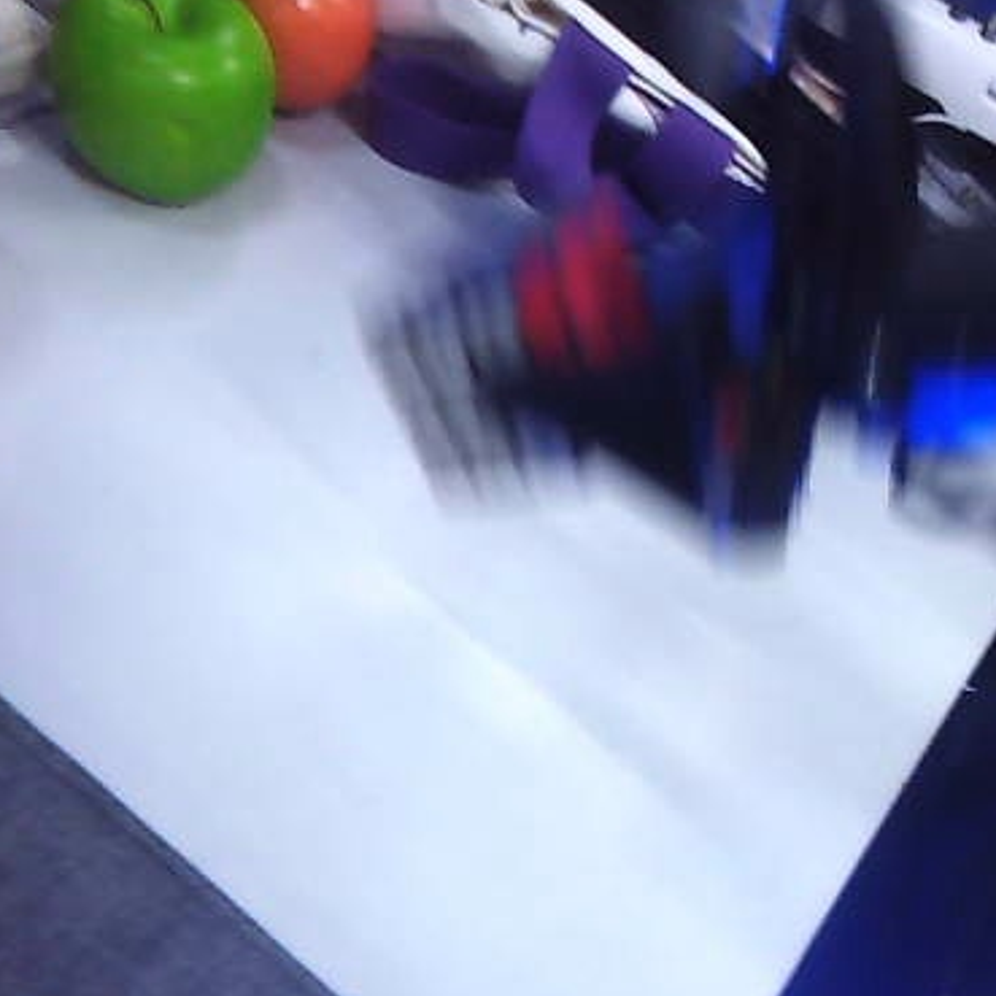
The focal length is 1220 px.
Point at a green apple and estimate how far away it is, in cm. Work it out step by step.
Position in the image: (160, 60)
Edge pixels: (52, 85), (273, 85)
Size in pixels = 273 - 52 = 221 px
Actual size ≈ 7.7 cm
Depth = focal length · actual size / size in pixels = 1220 · 7.7 / 221 = 42.5 cm
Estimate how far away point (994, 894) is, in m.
1.129
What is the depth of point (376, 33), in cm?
53.3
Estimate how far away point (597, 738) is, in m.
0.406
